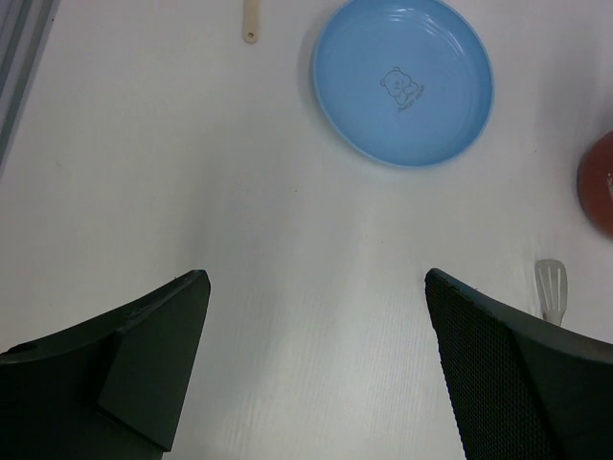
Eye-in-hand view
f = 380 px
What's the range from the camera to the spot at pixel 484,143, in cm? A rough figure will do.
That's 42 centimetres.
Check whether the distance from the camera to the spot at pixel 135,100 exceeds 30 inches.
No.
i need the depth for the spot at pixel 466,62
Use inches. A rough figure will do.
It's about 16 inches away.
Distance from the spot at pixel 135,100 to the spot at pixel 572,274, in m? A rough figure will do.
0.50 metres
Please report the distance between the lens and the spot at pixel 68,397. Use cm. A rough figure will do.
It's roughly 7 centimetres from the lens.
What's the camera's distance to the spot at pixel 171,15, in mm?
Roughly 381 millimetres.
